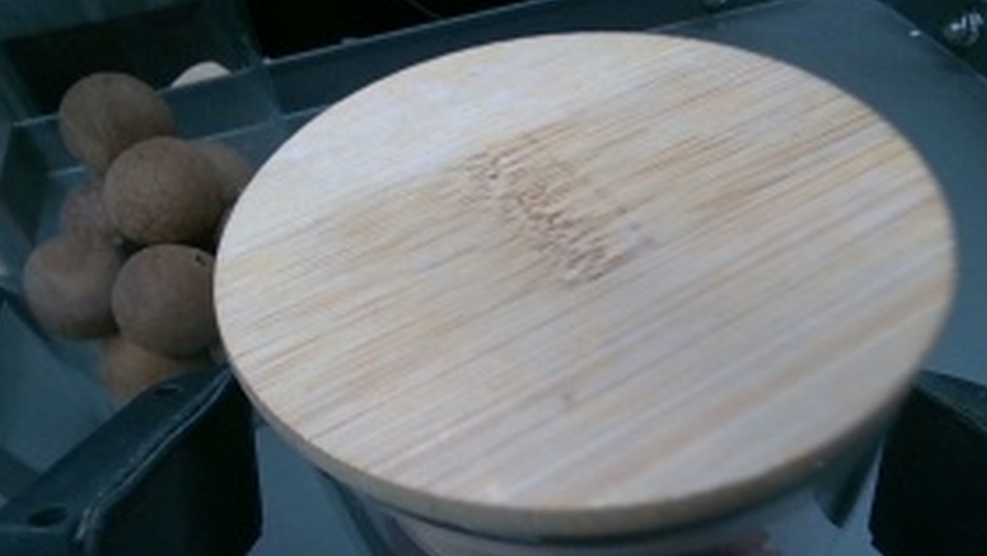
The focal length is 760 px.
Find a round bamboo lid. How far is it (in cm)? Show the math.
Location: (586, 257)
Edges: (218, 286), (950, 286)
Size in the image = 950 - 218 = 732 px
Actual size ≈ 6.2 cm
Distance from the camera = focal length × actual size / size in the image = 760 × 6.2 / 732 = 6.4 cm
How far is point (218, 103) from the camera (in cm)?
12.5
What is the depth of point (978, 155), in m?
0.200
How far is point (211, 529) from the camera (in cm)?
7.8
